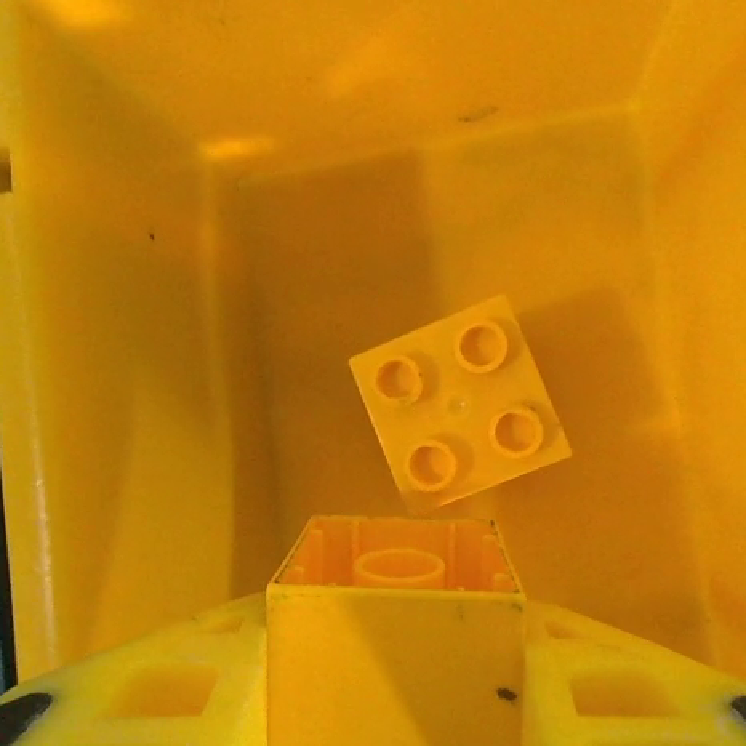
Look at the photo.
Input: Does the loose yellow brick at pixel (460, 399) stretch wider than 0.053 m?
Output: no
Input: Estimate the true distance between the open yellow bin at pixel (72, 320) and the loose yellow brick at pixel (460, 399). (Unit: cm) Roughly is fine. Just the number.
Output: 6
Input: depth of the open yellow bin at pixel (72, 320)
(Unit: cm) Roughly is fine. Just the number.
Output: 10
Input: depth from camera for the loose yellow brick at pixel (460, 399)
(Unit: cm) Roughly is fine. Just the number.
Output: 11
